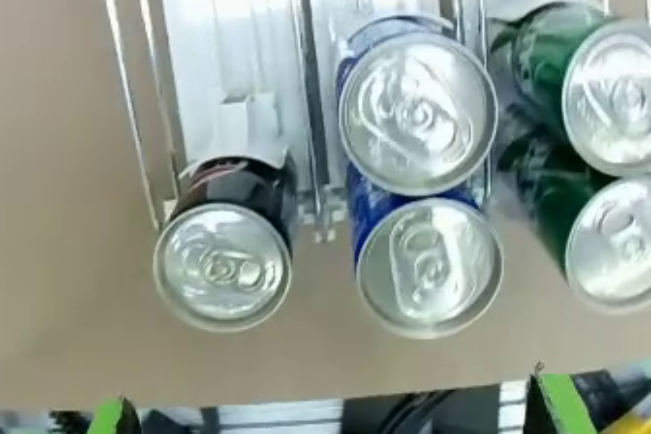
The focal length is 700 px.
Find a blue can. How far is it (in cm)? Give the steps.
Location: (429, 270)
Edge pixels: (353, 255), (497, 239)
Span in the image = sqrt((497 - 353)^2 + (255 - 239)^2) = 145 px
Actual span ≈ 5.1 cm
Distance = focal length * actual span / span in the image = 700 * 5.1 / 145 = 24.6 cm
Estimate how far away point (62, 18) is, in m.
0.35
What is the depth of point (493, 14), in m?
0.34
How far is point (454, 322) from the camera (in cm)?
24.8
